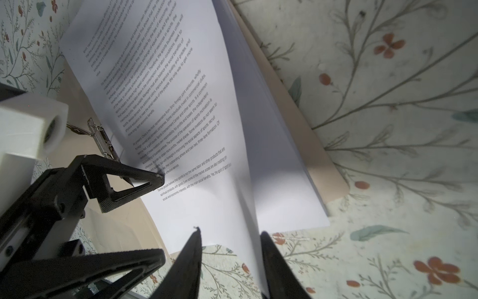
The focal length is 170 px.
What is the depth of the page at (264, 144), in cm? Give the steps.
Real size ≈ 17.7 cm
Opposite edges: (216, 13), (296, 230)
Size in pixels = sqrt((296 - 216)^2 + (230 - 13)^2) = 231 px
Distance from the camera = focal length * real size / size in pixels = 170 * 17.7 / 231 = 13.0 cm
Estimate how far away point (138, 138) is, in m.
0.206
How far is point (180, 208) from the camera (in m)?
0.202
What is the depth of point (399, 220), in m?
0.108
